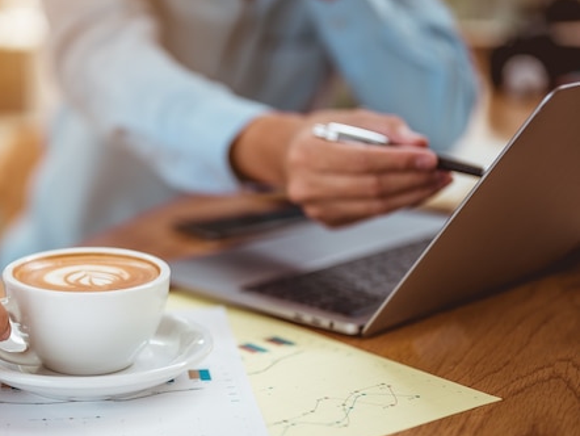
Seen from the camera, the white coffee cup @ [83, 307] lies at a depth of 76.5 cm.
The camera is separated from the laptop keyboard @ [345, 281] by 102.6 cm.
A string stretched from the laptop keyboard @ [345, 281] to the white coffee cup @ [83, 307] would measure 31.7 cm.
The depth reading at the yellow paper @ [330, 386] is 82.8 cm.
